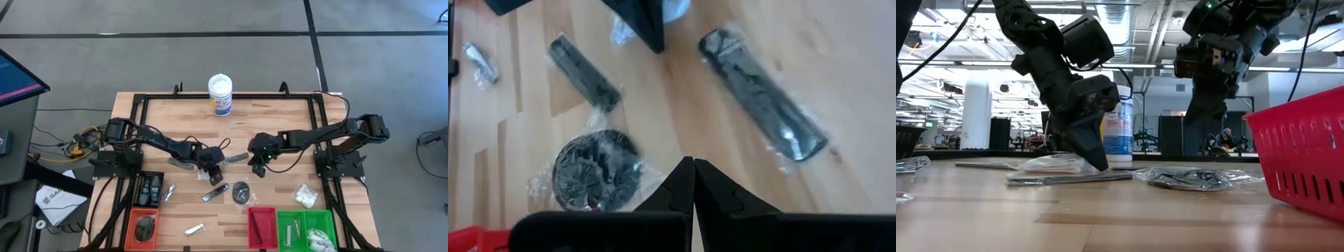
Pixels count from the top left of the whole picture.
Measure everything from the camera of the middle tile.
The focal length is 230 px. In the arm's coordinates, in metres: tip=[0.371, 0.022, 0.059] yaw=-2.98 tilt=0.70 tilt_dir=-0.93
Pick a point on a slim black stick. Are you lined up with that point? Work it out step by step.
Slim black stick: pixel (582, 73)
Going straight down, the gripper lands at: (720, 172)
Error right in the picture ≈ -0.141 m
Error up in the picture ≈ 0.108 m
Picture right, in the arm's axes = (cos(yaw), sin(yaw)) = (cos(-2.98), sin(-2.98)) = (-0.987, -0.161)
Picture up, in the arm's axes = (-sin(yaw), cos(yaw)) = (0.161, -0.987)
Move = error right × picture right + error up × picture up = -0.141 × (-0.987, -0.161) + 0.108 × (0.161, -0.987) = (0.157, -0.084) m
Goal = tip + move = (0.371, 0.022) + (0.157, -0.084) = (0.528, -0.062) m
Length of the move = √(0.157² + (-0.084)²) = 0.178 m
Lined up (within 0.02 m)? 0.178 ≥ 0.02, so no
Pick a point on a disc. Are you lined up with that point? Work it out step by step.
Disc: pixel (596, 170)
Going straight down, the gripper lands at: (720, 172)
Error right in the picture ≈ -0.110 m
Error up in the picture ≈ 0.004 m
Picture right, in the arm's axes = (cos(yaw), sin(yaw)) = (cos(-2.98), sin(-2.98)) = (-0.987, -0.161)
Picture up, in the arm's axes = (-sin(yaw), cos(yaw)) = (0.161, -0.987)
Move = error right × picture right + error up × picture up = -0.110 × (-0.987, -0.161) + 0.004 × (0.161, -0.987) = (0.109, 0.014) m
Goal = tip + move = (0.371, 0.022) + (0.109, 0.014) = (0.480, 0.036) m
Length of the move = √(0.109² + 0.014²) = 0.110 m
Lined up (within 0.02 m)? 0.110 ≥ 0.02, so no
